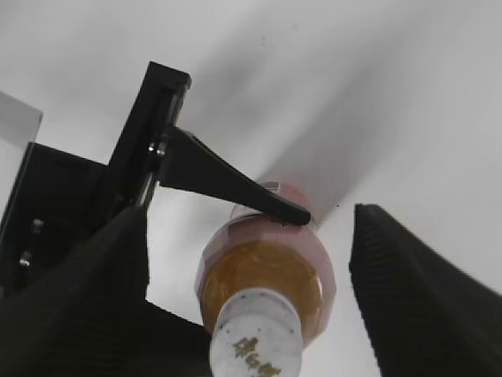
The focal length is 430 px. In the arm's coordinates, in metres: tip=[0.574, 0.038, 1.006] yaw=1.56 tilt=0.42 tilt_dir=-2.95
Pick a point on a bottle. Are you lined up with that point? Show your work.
Bottle: pixel (266, 271)
Going straight down, the gripper lands at: (264, 200)
Gap right in the picture ≈ 0.001 m
Gap up in the picture ≈ -0.027 m
Picture right, in the arm's axes = (cos(yaw), sin(yaw)) = (cos(1.56), sin(1.56)) = (0.011, 1.000)
Picture up, in the arm's axes = (-sin(yaw), cos(yaw)) = (-1.000, 0.011)
Move = gap right * picture right + gap up * picture up = 0.001 * (0.011, 1.000) + (-0.027) * (-1.000, 0.011) = (0.027, 0.001) m
Goal = tip + move = (0.574, 0.038) + (0.027, 0.001) = (0.601, 0.039) m
Distance to move = sqrt(0.027^2 + 0.001^2) = 0.027 m
Lined up (within 0.02 m)? 0.027 >= 0.02, so no
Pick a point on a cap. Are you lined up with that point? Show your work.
Cap: pixel (258, 341)
Going straight down, the gripper lands at: (264, 200)
Gap right in the picture ≈ -0.001 m
Gap up in the picture ≈ -0.042 m
Picture right, in the arm's axes = (cos(yaw), sin(yaw)) = (cos(1.56), sin(1.56)) = (0.011, 1.000)
Picture up, in the arm's axes = (-sin(yaw), cos(yaw)) = (-1.000, 0.011)
Move = gap right * picture right + gap up * picture up = -0.001 * (0.011, 1.000) + (-0.042) * (-1.000, 0.011) = (0.042, -0.001) m
Goal = tip + move = (0.574, 0.038) + (0.042, -0.001) = (0.616, 0.037) m
Distance to move = sqrt(0.042^2 + (-0.001)^2) = 0.042 m
Lined up (within 0.02 m)? 0.042 >= 0.02, so no
